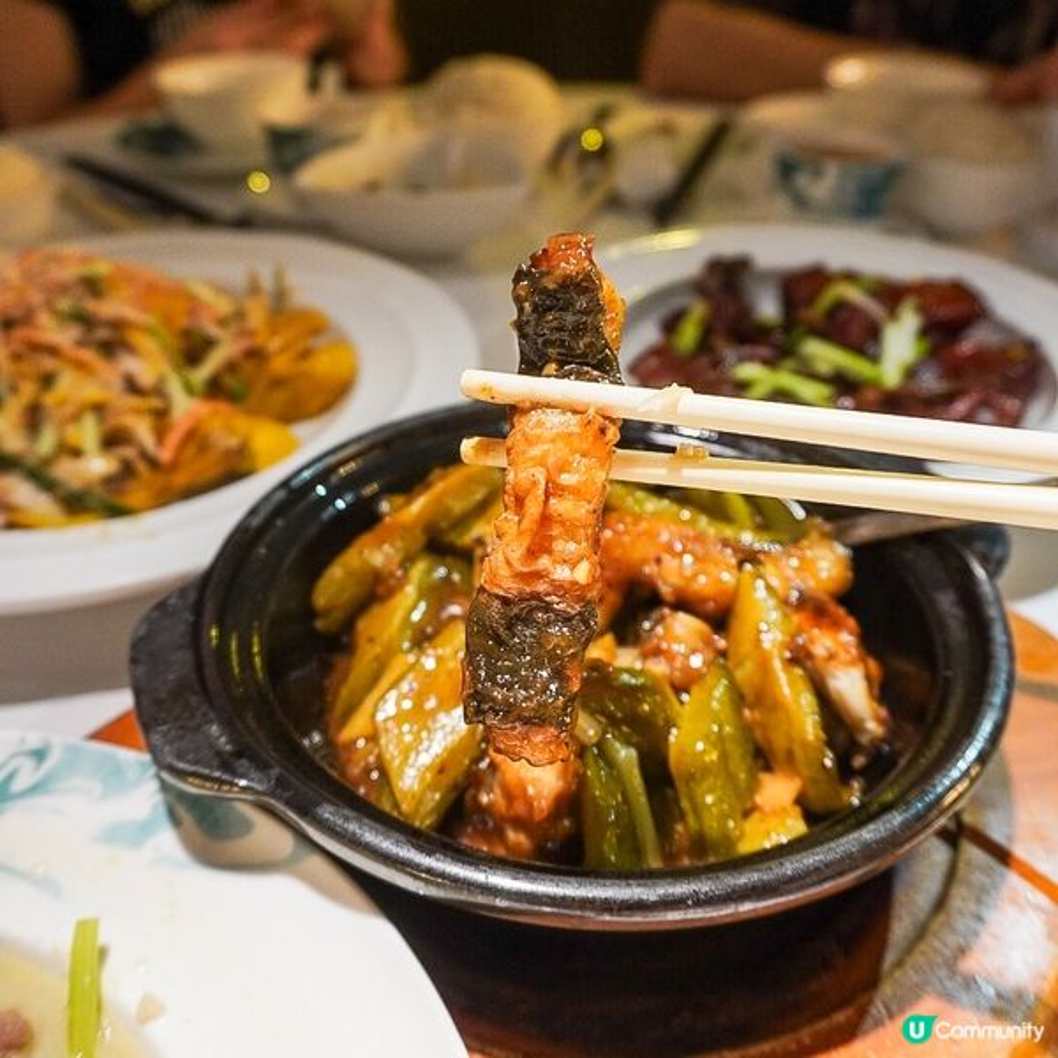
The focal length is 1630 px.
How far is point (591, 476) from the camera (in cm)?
36.2
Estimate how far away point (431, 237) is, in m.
0.81
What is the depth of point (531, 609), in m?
0.36
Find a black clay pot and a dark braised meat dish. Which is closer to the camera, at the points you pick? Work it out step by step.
Black clay pot: pixel (281, 759), depth ≈ 40.3 cm
Dark braised meat dish: pixel (845, 346), depth ≈ 69.6 cm
Comparison: 40.3 < 69.6
Answer: black clay pot
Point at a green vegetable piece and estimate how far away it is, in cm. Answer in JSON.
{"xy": [780, 693], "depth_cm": 43.3}
